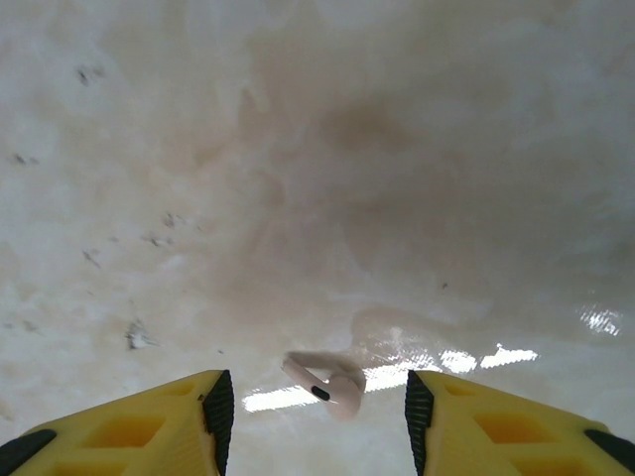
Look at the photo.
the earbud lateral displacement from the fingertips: right 0.3in
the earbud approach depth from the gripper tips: 1.7in
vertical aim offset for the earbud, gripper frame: down 1.8in
